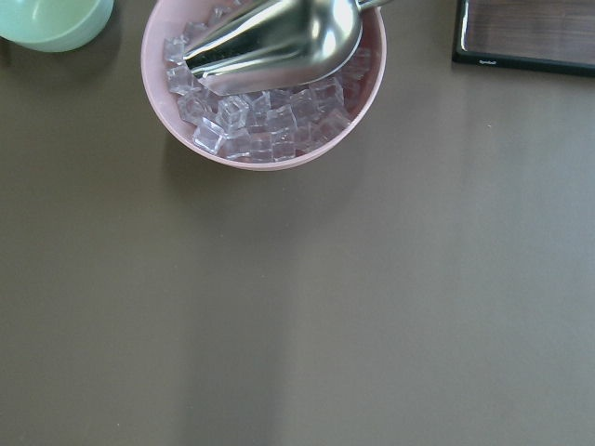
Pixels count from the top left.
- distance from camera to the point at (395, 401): 391 mm
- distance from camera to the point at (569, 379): 387 mm
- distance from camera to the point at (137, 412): 401 mm
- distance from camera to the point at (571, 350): 390 mm
